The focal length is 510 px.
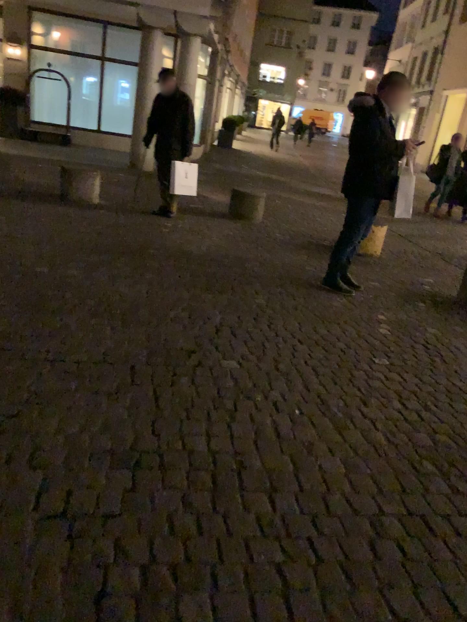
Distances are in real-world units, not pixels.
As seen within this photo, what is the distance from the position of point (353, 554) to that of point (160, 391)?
1130 mm

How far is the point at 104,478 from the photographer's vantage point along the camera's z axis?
5.83ft

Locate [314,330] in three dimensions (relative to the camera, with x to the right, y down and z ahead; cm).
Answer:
(55, 18, 351)

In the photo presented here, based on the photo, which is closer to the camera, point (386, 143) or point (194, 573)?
point (194, 573)

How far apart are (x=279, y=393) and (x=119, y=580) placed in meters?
1.33

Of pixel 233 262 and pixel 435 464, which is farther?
pixel 233 262

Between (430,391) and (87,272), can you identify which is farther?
(87,272)

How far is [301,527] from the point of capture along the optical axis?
1.71 m

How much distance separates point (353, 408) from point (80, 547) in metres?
1.49

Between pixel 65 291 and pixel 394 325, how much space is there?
240 cm

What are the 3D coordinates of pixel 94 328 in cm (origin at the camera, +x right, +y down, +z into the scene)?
(-80, 14, 300)

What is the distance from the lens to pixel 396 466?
2123 mm

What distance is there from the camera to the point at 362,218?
13.9ft

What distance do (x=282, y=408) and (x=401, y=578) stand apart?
3.20ft

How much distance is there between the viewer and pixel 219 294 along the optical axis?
3.92 meters

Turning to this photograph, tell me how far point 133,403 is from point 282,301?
1.95 meters

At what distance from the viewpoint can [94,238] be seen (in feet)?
16.2

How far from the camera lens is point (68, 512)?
1607 mm

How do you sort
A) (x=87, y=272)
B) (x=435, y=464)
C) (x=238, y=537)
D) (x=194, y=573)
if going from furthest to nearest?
(x=87, y=272) > (x=435, y=464) > (x=238, y=537) > (x=194, y=573)

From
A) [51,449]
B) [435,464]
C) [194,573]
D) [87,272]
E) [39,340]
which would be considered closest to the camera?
[194,573]

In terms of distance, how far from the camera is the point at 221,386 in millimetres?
2549

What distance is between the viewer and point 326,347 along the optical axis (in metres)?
3.26

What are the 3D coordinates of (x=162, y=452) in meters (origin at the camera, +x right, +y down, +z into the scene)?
(-0.27, 0.57, 1.97)
